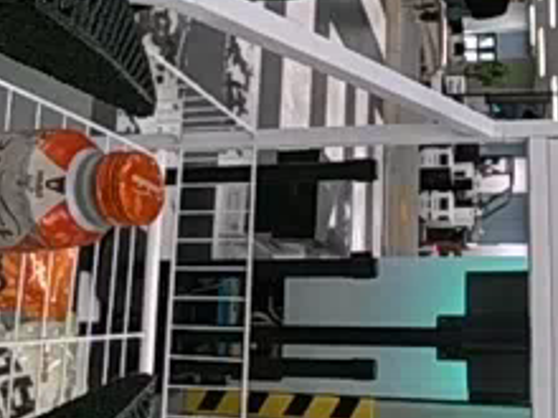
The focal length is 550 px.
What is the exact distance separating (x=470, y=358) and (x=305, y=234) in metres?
0.865

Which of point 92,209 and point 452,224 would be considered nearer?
point 92,209

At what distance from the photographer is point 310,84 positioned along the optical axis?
3.865 metres

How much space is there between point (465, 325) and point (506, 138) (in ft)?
3.064

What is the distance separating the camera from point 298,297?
2201 mm

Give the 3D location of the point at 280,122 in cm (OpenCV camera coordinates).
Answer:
(2.3, -50.2, 330.3)

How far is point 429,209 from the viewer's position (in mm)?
7025

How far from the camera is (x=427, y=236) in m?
7.081

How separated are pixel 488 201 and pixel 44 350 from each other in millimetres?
6895

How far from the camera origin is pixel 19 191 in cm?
28.2

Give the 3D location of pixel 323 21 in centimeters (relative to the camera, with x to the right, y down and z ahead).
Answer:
(34.9, -140.1, 419.7)

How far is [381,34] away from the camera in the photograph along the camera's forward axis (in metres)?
6.290

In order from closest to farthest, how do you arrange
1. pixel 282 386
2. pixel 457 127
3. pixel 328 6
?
pixel 457 127
pixel 282 386
pixel 328 6

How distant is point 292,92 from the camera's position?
11.475ft

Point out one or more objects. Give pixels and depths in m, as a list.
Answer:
- bottle (24, 193): 0.282 m

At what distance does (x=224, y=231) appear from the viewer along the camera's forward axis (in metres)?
2.112

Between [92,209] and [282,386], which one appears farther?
[282,386]

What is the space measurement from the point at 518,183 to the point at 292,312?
5472mm
